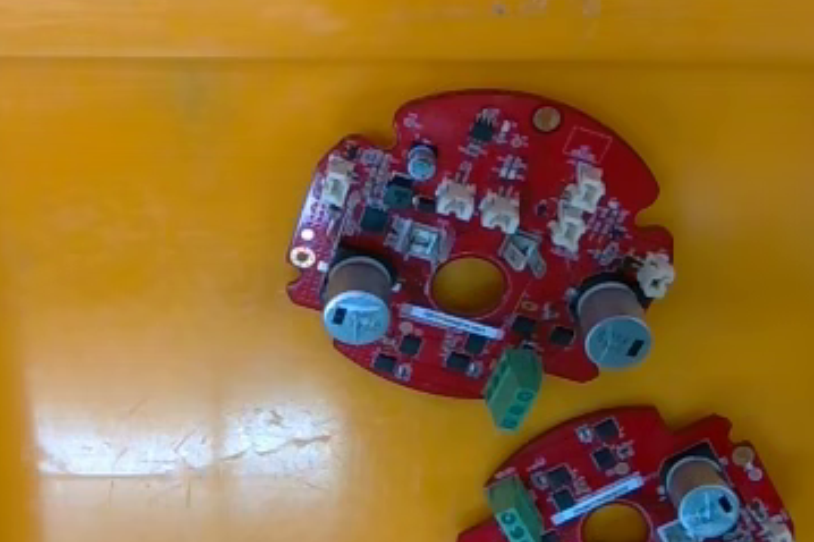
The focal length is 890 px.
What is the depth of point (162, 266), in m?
0.229
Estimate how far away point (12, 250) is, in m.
0.226
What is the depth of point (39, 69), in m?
0.210
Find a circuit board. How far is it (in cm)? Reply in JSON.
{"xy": [549, 198], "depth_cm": 21.0}
